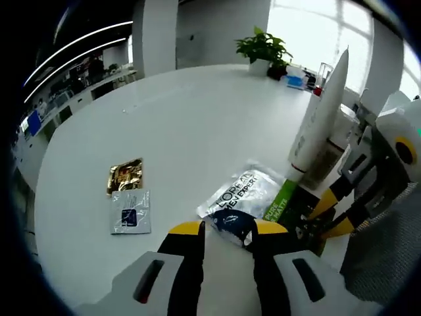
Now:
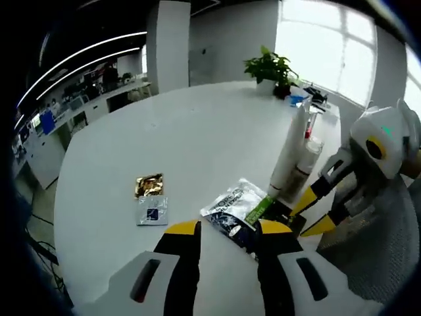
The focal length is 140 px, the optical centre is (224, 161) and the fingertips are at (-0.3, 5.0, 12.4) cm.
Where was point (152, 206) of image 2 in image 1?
[128, 206]
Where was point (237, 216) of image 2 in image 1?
[252, 214]
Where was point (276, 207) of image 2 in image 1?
[300, 197]
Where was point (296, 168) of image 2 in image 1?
[329, 142]
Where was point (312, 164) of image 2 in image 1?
[349, 138]
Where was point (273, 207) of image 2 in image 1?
[296, 196]
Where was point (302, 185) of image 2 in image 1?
[331, 170]
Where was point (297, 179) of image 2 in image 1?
[328, 157]
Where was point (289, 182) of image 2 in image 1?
[316, 162]
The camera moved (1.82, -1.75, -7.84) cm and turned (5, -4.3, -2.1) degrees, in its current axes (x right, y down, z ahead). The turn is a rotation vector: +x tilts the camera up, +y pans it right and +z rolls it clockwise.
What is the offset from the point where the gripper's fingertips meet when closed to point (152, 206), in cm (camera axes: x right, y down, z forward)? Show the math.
Same point in image 1: (128, 206)
Lens distortion: too large to triangulate
Depth by eye ≈ 22.5 cm
Right of the camera ≈ -13.3 cm
Down from the camera ≈ 8.3 cm
From the fingertips = (right, down, depth) − fingertips = (-13.3, 8.3, 22.5) − (-0.3, 5.0, 12.4) = (-13.0, 3.3, 10.1) cm
Is that point where the fingertips would close? no
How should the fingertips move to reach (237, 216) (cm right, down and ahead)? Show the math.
Same point in image 1: (252, 214)
Lens distortion: small
Without the rotation = (252, 214) rotated by (-5, 4.3, 2.1) degrees = (262, 231)
Shift in x = 262 − 237 = 25 px
Pixels from centre = 262 − 224 = 38 px
Depth = (focal length × move right − pixels from centre × move ahead) ÷ shift = (140 × 1.82 − 38 × (-7.84)) ÷ 25 = (254.8 − (-297.92)) ÷ 25 = 552.72 ÷ 25 = 22.1 cm
Right of the camera ≈ 2.3 cm
Down from the camera ≈ 9.2 cm
From the fingertips = (right, down, depth) − fingertips = (2.3, 9.2, 22.1) − (-0.3, 5.0, 12.4) = (2.6, 4.2, 9.7) cm
Is that point where the fingertips would close? no
